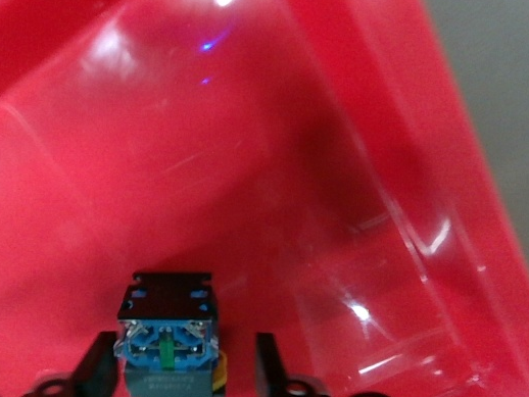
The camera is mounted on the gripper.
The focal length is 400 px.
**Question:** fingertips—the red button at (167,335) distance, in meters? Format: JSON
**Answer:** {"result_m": 0.032}

